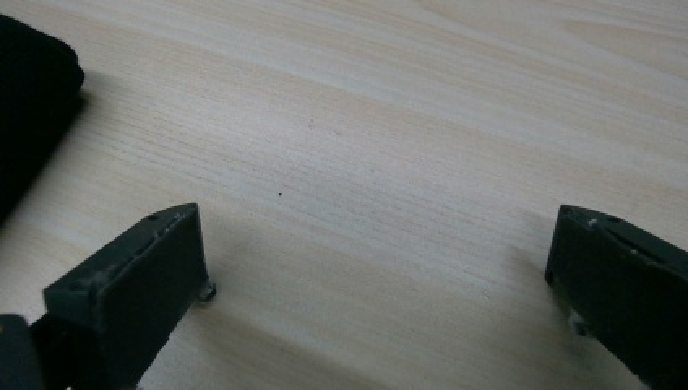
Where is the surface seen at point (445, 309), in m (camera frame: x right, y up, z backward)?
(0.027, -0.030, -0.093)

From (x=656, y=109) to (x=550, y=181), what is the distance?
0.168ft

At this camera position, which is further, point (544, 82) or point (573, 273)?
point (544, 82)

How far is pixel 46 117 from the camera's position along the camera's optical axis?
11.0 cm

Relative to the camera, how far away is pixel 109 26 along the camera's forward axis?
0.144 metres

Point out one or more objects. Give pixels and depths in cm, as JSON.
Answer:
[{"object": "black cloth", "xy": [28, 98], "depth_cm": 10.6}]

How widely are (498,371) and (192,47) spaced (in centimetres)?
15.0

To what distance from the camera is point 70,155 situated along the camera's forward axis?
0.117 meters

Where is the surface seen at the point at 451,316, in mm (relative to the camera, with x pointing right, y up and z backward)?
(28, -32, -92)

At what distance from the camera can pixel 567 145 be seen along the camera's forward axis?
0.376 ft

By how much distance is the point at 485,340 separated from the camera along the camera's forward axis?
0.090m

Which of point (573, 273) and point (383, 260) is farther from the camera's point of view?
point (383, 260)

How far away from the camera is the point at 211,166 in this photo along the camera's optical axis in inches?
4.48

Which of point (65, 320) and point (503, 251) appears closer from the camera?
point (65, 320)

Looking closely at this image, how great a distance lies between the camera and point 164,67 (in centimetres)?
13.4

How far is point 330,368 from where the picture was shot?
8.8 cm

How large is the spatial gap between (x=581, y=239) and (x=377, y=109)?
0.073 meters
